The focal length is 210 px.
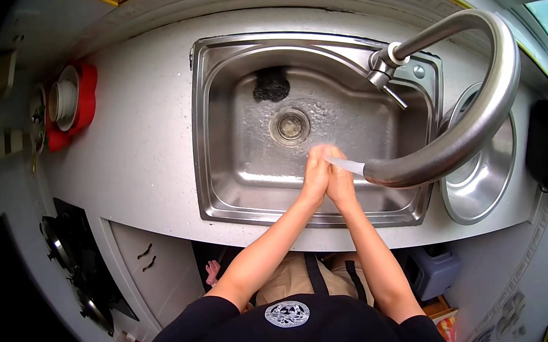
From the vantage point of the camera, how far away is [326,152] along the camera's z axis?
0.403 metres

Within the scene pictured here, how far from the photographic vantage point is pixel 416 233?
0.453 m

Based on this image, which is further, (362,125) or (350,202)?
(362,125)

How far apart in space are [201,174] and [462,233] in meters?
0.794

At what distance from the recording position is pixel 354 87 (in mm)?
538

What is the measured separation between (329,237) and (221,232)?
0.874ft

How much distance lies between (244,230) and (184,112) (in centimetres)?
31.4

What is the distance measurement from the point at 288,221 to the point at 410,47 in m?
0.357

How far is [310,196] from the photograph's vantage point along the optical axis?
0.368m

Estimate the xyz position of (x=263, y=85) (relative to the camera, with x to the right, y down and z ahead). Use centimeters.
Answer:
(-3.2, -23.9, 55.2)

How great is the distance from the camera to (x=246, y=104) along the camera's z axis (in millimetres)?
586

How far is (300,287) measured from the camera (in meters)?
0.449

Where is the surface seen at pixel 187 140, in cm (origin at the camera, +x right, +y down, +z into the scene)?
(-19.8, -7.0, 44.9)

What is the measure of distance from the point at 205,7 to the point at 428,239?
0.823m

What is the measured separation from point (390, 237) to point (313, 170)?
29.8 cm

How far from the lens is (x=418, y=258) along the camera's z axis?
943mm

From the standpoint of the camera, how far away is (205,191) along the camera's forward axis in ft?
1.580

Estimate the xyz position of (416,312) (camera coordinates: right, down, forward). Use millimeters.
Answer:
(228, 236, 222)

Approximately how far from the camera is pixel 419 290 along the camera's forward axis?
938 millimetres
